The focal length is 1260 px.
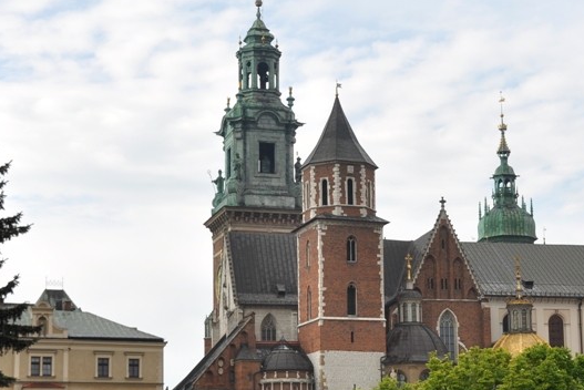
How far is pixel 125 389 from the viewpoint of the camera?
2961 inches

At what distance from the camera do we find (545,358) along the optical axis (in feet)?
175

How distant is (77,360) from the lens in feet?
245

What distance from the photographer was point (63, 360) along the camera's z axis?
74.4m

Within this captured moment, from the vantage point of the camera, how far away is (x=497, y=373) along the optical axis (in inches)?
2068

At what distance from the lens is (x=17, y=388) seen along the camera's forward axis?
74.0m

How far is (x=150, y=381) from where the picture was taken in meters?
75.6
